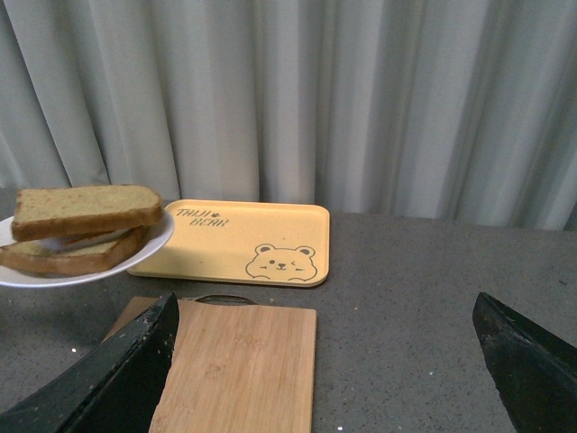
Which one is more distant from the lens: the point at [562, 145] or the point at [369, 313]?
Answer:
The point at [562, 145], it's more distant.
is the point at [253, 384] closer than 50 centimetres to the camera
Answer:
yes
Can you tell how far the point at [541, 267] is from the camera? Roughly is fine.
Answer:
55 centimetres or so.
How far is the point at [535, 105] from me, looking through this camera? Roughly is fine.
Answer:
Roughly 57 centimetres from the viewpoint.
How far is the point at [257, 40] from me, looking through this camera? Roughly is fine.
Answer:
Estimated at 59 centimetres.
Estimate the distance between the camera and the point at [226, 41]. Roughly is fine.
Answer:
56 centimetres, roughly.
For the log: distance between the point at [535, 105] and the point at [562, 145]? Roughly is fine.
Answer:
~10 centimetres
